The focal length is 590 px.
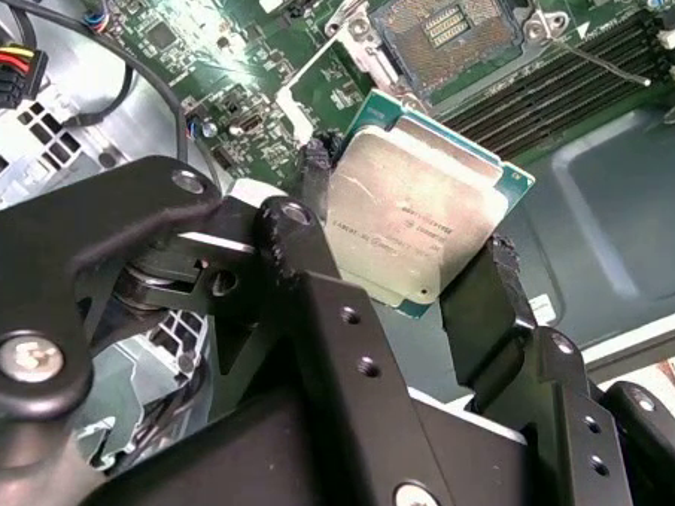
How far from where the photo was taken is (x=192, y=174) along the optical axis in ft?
0.36

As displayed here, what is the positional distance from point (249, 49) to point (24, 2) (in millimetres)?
103

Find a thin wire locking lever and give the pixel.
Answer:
(629, 76)

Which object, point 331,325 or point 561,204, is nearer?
point 331,325

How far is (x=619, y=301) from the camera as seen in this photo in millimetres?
224

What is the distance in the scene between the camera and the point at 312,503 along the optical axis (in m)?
0.07

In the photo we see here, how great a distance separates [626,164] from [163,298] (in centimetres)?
25.6

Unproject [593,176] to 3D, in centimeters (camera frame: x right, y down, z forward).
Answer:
(13.0, -3.9, 29.3)

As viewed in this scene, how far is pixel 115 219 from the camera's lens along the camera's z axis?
0.09 metres

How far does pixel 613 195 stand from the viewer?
0.28m

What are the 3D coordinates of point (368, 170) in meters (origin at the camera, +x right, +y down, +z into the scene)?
(0.007, -0.019, 0.137)

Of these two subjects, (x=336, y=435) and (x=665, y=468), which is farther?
(x=665, y=468)

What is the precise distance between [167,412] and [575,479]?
287mm

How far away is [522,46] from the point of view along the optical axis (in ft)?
0.94

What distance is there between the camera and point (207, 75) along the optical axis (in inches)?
12.08

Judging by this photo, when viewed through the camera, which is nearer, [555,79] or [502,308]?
[502,308]

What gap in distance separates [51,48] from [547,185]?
27.3cm

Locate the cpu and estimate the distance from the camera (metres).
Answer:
(413, 221), 0.143 metres

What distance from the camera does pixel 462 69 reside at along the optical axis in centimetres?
29.5
